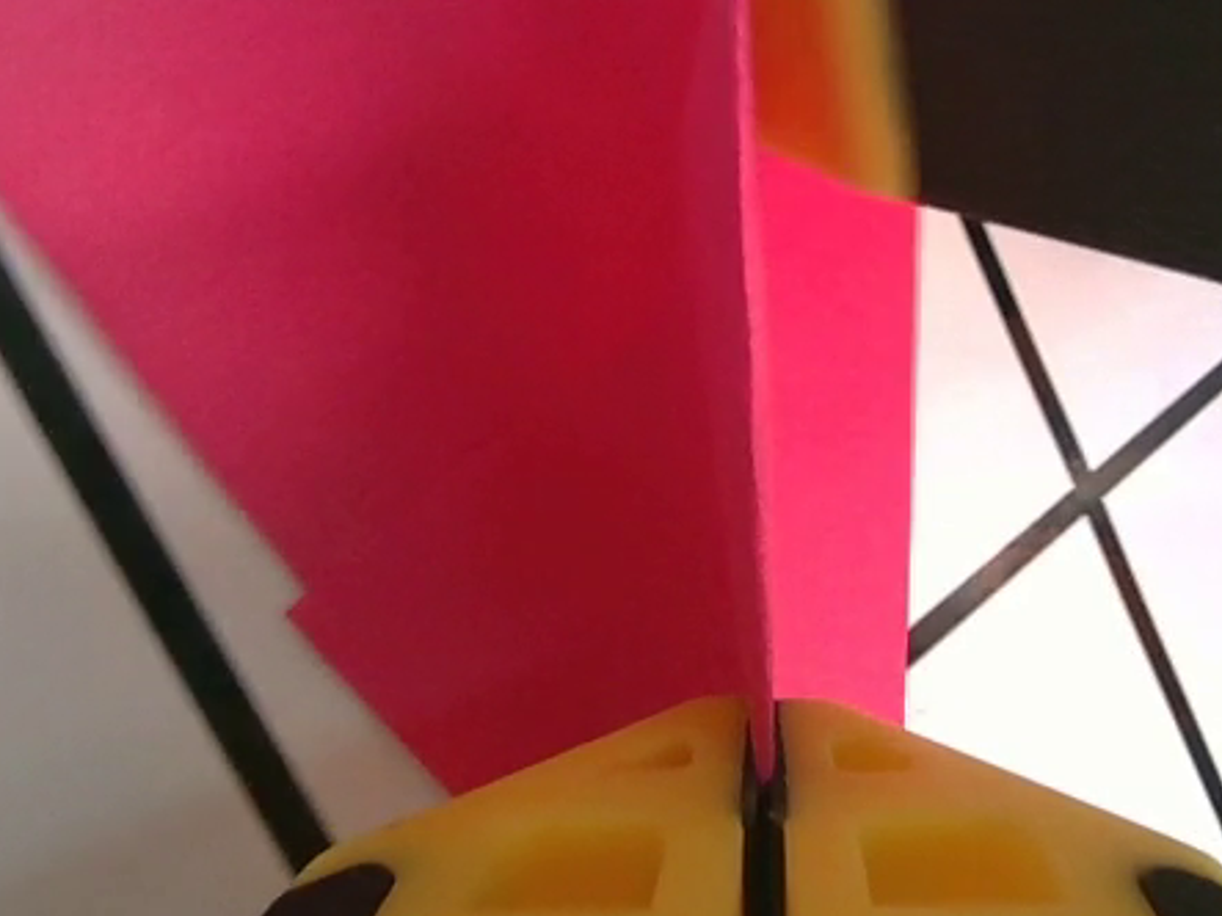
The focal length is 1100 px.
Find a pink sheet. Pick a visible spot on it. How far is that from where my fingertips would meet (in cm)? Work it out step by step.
Where the fingertips would meet: at (767, 748), depth ≈ 9.4 cm
Pink sheet: at (318, 1), depth ≈ 9.9 cm
Forward = object depth - fingertip depth = 9.9 - 9.4 = 0.5 cm
Right of the fingertips ≈ -4.1 cm
Down from the fingertips ≈ -6.6 cm
Distance = sqrt(forward^2 + right^2 + down^2) = sqrt(0.5^2 + (-4.1)^2 + (-6.6)^2) = 7.8 cm
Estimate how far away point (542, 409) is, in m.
0.105
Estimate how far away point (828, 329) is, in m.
0.124
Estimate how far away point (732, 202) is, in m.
0.113
